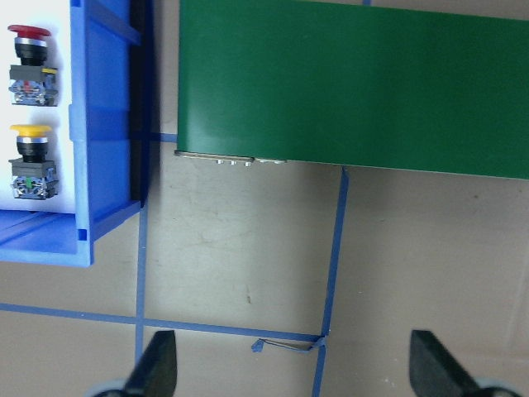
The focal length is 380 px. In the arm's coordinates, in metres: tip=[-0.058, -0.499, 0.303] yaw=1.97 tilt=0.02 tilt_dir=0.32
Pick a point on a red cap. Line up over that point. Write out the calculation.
Red cap: pixel (28, 32)
Going straight down, the gripper lands at: (279, 212)
Gap right in the image ≈ -0.246 m
Gap up in the image ≈ 0.196 m
Image right, in the arm's axes = (cos(yaw), sin(yaw)) = (cos(1.97), sin(1.97)) = (-0.389, 0.921)
Image up, in the arm's axes = (-sin(yaw), cos(yaw)) = (-0.921, -0.389)
Move = gap right · image right + gap up · image up = -0.246 · (-0.389, 0.921) + 0.196 · (-0.921, -0.389) = (-0.085, -0.303) m
Goal = tip + move = (-0.058, -0.499) + (-0.085, -0.303) = (-0.143, -0.802) m
Distance to move = √((-0.085)² + (-0.303)²) = 0.315 m
Lined up before the move (within 0.02 m)? 0.315 ≥ 0.02, so no
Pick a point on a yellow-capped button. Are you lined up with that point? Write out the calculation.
Yellow-capped button: pixel (26, 130)
Going straight down, the gripper lands at: (279, 212)
Gap right in the image ≈ -0.261 m
Gap up in the image ≈ 0.101 m
Image right, in the arm's axes = (cos(yaw), sin(yaw)) = (cos(1.97), sin(1.97)) = (-0.389, 0.921)
Image up, in the arm's axes = (-sin(yaw), cos(yaw)) = (-0.921, -0.389)
Move = gap right · image right + gap up · image up = -0.261 · (-0.389, 0.921) + 0.101 · (-0.921, -0.389) = (0.009, -0.280) m
Goal = tip + move = (-0.058, -0.499) + (0.009, -0.280) = (-0.049, -0.779) m
Distance to move = √(0.009² + (-0.280)²) = 0.280 m
Lined up (within 0.02 m)? 0.280 ≥ 0.02, so no
